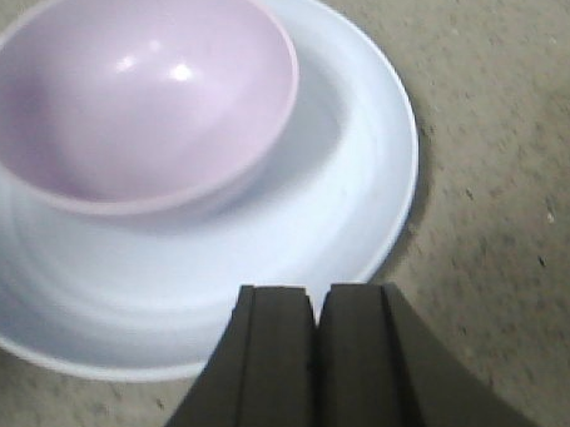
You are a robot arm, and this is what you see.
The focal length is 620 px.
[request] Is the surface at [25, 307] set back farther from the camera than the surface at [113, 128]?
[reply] No.
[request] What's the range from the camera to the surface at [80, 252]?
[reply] 11.0 inches.
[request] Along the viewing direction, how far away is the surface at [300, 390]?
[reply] 3.3 inches.
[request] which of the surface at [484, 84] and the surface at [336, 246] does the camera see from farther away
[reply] The surface at [484, 84].
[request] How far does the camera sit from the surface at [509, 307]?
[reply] 10.6 inches.
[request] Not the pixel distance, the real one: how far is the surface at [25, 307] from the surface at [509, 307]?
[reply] 7.9 inches.
